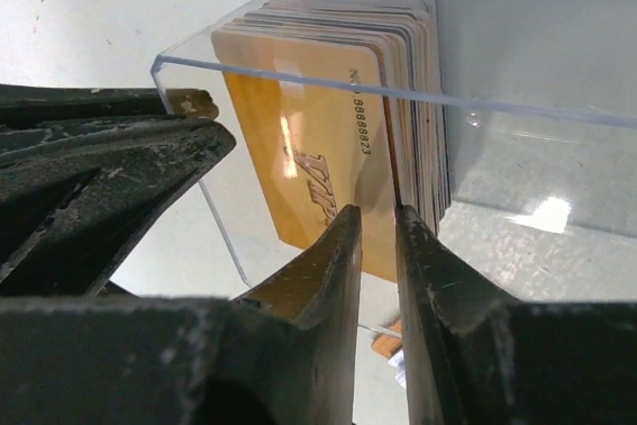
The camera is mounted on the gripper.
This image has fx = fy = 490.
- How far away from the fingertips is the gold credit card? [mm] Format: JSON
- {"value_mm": 34}
